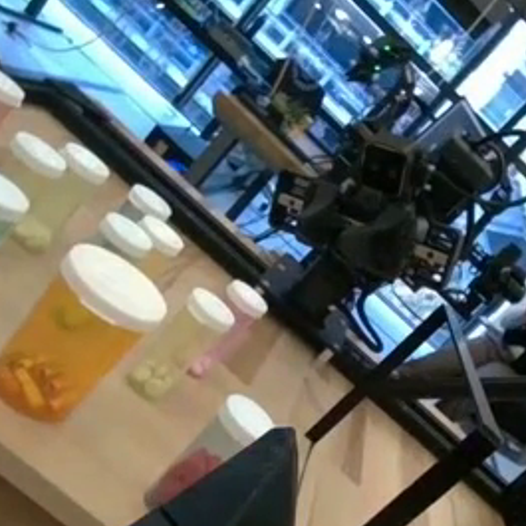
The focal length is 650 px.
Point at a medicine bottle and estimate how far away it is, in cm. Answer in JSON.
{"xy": [102, 306], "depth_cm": 25.0}
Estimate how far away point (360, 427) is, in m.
0.668
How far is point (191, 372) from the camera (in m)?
0.398
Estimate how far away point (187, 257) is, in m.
0.673
